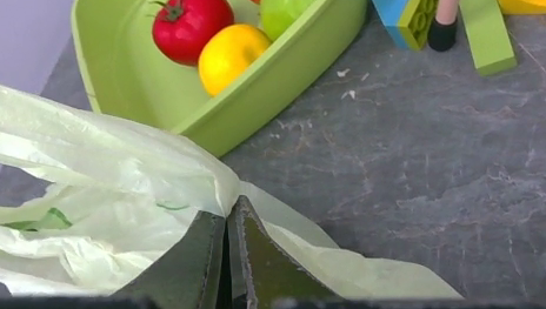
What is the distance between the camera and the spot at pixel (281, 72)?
The camera is 39.4 cm from the spot at pixel (281, 72).
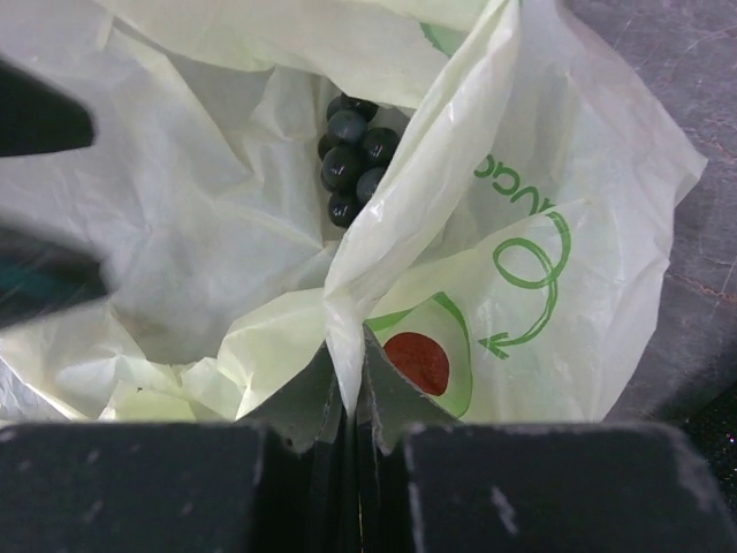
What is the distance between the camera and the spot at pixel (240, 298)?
The camera is 25.1 cm from the spot at pixel (240, 298).
